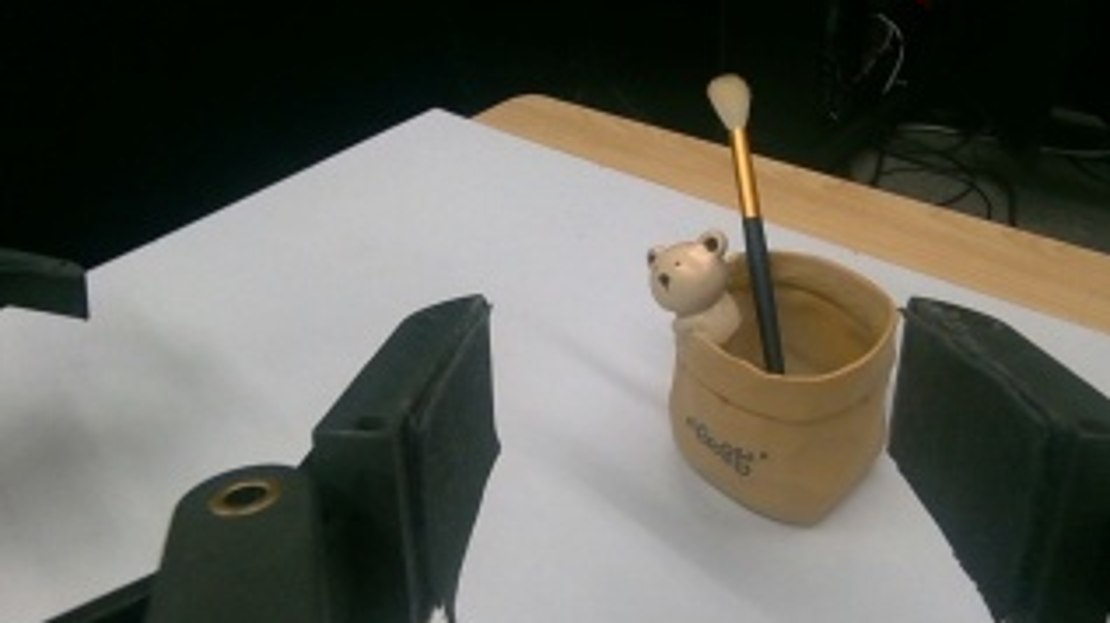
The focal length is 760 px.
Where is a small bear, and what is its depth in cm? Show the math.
Pixel: (688, 264)
Edges: (685, 243), (700, 329)
Apparent span = √((700 - 685)² + (329 - 243)²) = 87 px
Actual span ≈ 3.0 cm
Distance from the camera = focal length · actual span / apparent span = 760 · 3.0 / 87 = 26.2 cm
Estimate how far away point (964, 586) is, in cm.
26.2
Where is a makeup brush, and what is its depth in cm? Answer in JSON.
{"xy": [726, 89], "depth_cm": 29.0}
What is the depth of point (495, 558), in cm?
29.4
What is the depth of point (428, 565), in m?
0.076
